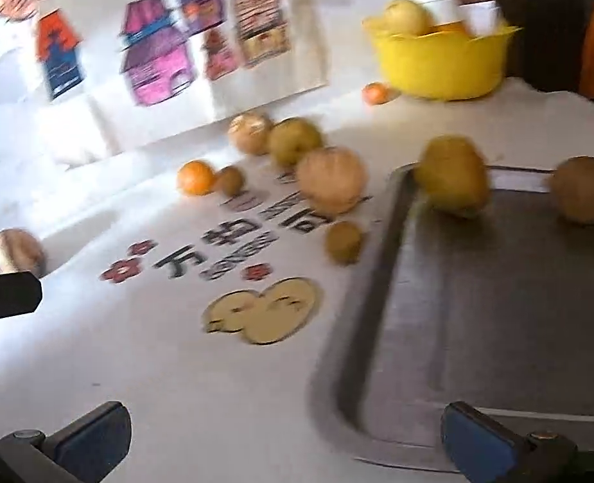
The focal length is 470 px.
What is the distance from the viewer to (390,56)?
1.909 feet

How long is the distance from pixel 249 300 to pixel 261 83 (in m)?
0.35

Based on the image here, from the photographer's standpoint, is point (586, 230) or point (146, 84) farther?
point (146, 84)

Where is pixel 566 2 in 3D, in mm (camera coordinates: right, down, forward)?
(526, -484, 751)

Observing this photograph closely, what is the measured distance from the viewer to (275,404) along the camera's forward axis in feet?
0.74

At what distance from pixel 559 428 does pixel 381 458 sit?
8.7cm

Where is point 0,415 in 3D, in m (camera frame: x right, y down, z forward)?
(-0.178, 0.100, 0.234)

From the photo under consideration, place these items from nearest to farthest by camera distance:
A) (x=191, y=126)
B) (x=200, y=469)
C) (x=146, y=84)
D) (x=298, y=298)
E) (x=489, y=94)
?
(x=200, y=469) < (x=298, y=298) < (x=146, y=84) < (x=191, y=126) < (x=489, y=94)

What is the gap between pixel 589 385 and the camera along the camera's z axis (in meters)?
0.20

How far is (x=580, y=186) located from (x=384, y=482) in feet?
0.83

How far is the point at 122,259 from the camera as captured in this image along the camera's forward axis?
36.2cm

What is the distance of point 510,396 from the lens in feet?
0.68

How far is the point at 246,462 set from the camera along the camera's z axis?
19.9 cm

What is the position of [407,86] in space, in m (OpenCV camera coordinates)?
(0.145, -0.206, 0.600)

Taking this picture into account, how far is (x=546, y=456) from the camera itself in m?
0.08

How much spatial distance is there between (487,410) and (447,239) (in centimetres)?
14.7

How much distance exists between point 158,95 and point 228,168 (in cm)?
12.6

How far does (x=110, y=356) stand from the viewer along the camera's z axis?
26.8 cm

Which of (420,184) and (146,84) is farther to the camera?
(146,84)

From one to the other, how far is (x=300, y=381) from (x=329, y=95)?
0.50m

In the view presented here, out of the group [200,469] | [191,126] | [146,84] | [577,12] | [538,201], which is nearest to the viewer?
[200,469]

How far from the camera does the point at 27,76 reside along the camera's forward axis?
1.222ft

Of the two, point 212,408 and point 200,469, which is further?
point 212,408
